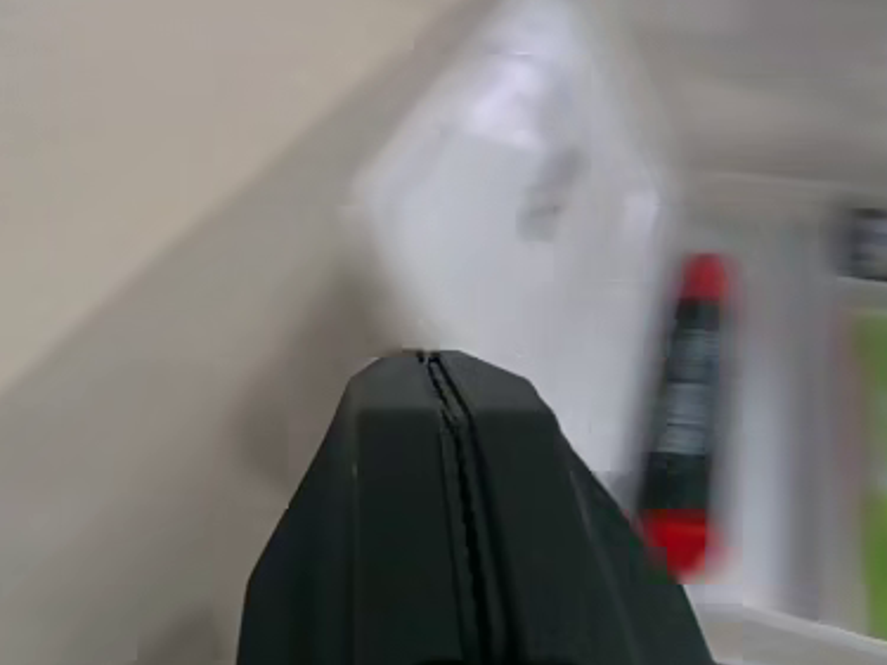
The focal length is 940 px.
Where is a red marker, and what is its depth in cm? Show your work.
Position in the image: (682, 438)
Edges: (656, 412), (717, 416)
Apparent size = sqrt((717 - 656)^2 + (416 - 412)^2) = 61 px
Real size: about 1.4 cm
Distance from the camera = focal length * real size / apparent size = 940 * 1.4 / 61 = 21.6 cm
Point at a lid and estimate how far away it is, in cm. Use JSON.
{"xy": [514, 211], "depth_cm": 20.4}
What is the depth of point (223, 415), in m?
0.240
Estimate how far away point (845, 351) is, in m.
0.243
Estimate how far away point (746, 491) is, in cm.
20.9
